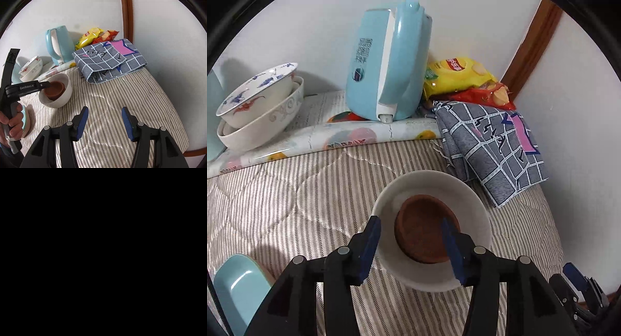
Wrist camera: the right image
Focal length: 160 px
far object the light blue kettle seen at (388, 62) vs pixel (320, 193): pixel (320, 193)
measured distance pixel (320, 193) to pixel (397, 173): 11 cm
the white bowl seen at (468, 191) camera depth: 17 cm
the white bowl seen at (468, 191) distance from the light blue kettle seen at (388, 62): 17 cm
pixel (406, 295) z distance from camera: 15 cm
pixel (392, 211) ↔ pixel (431, 193) distance: 5 cm
distance pixel (393, 46) to pixel (406, 295): 27 cm
depth to pixel (397, 173): 23 cm
